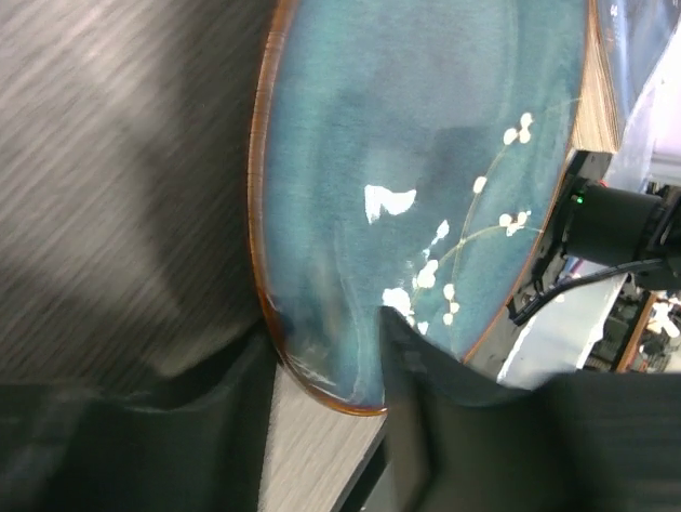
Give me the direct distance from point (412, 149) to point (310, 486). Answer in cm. approximately 16.8 cm
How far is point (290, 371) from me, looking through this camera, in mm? approximately 148 mm
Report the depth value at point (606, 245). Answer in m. approximately 0.320 m
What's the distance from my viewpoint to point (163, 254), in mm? approximately 115 mm
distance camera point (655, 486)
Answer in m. approximately 0.030 m
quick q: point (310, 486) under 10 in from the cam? yes
